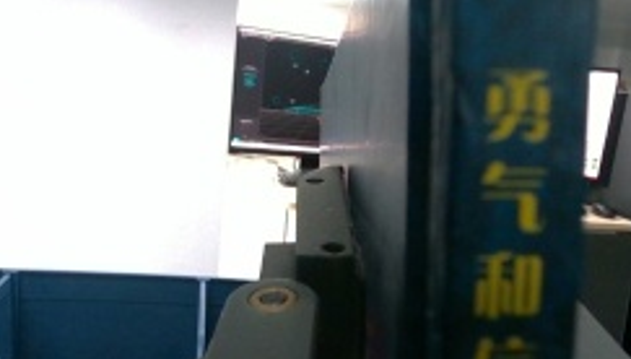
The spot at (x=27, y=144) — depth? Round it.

141 centimetres

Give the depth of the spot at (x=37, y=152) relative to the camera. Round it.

142 centimetres

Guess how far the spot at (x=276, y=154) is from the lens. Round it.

173 centimetres

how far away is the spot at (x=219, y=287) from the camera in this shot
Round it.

26 centimetres

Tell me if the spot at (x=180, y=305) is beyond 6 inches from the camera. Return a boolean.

True

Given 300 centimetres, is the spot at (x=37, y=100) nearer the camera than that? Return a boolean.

True

